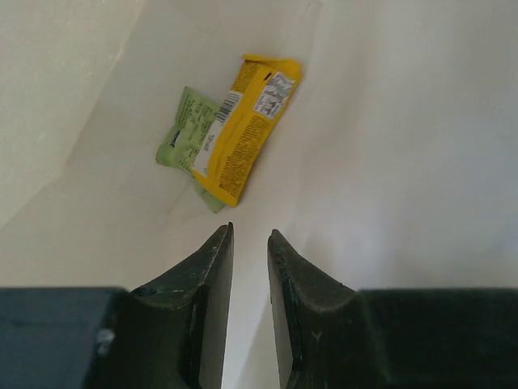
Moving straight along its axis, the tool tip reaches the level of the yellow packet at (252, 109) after 6 inches.
